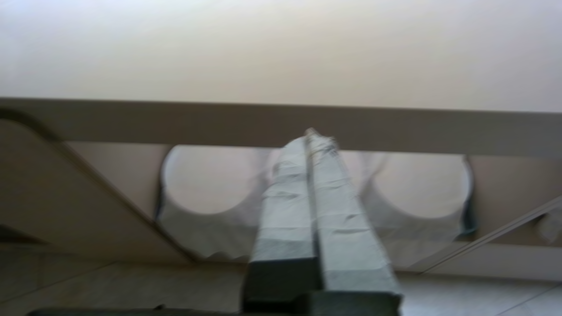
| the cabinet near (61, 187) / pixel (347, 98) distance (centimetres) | 53 |
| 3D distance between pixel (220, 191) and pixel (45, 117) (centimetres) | 41 |
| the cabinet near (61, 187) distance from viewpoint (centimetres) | 52 |
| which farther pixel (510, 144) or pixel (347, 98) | pixel (510, 144) |
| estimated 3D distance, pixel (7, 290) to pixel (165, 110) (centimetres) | 126 |
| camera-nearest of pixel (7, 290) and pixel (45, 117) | pixel (45, 117) |
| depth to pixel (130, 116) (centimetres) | 34 |
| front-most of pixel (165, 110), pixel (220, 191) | pixel (165, 110) |
